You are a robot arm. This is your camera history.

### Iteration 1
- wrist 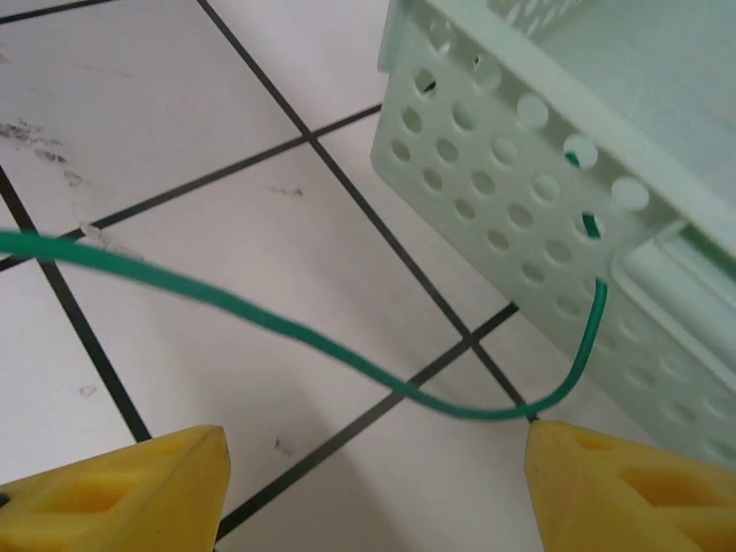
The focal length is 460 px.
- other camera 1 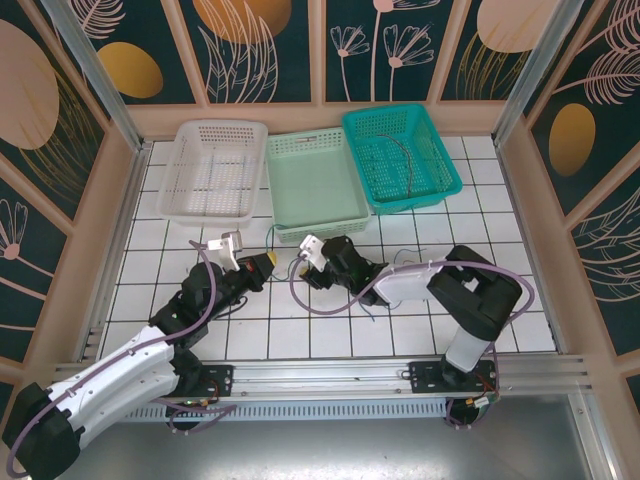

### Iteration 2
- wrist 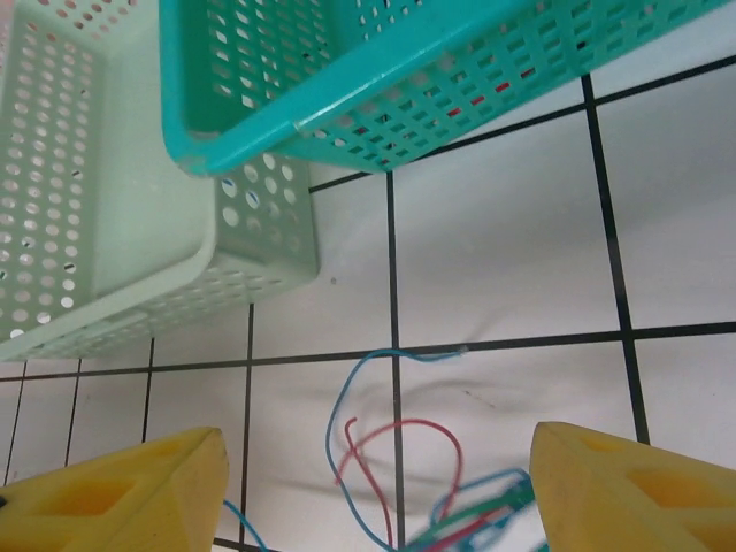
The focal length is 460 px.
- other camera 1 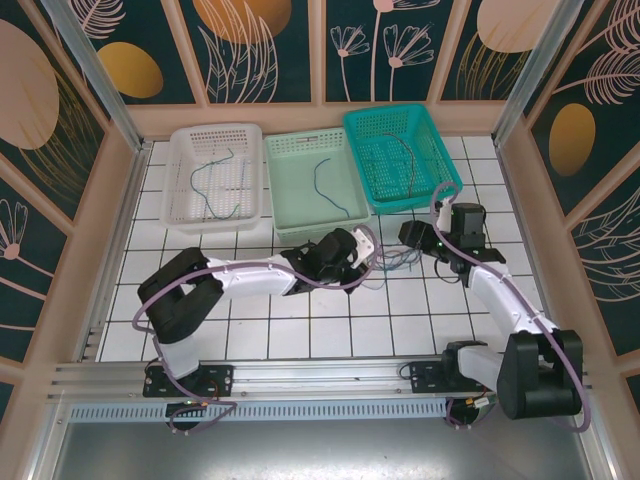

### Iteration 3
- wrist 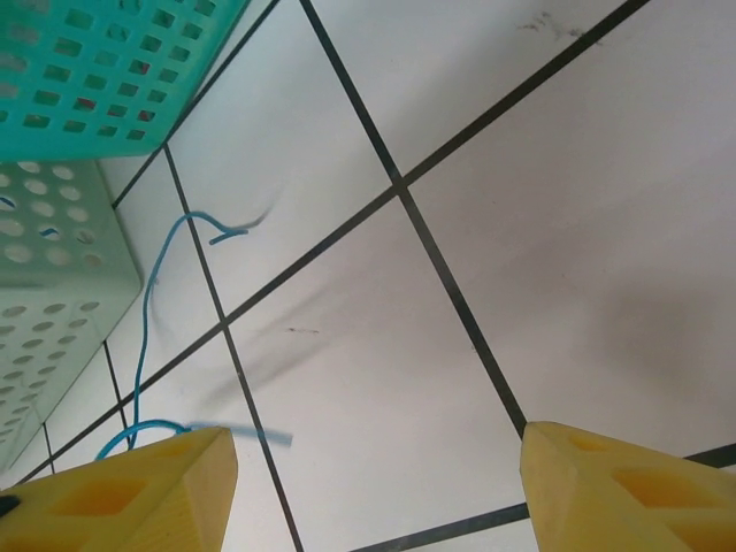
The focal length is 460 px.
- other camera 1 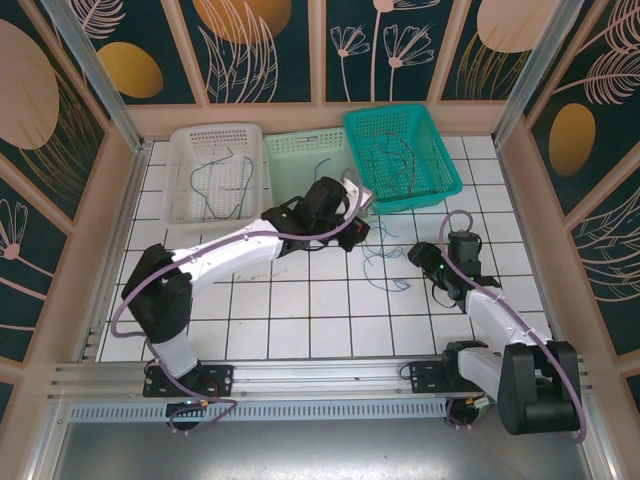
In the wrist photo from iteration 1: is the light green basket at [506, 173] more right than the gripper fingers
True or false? true
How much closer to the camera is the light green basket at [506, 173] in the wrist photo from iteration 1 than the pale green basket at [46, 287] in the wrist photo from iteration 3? 0.065 m
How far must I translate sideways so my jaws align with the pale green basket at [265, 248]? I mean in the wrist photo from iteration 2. 0.051 m left
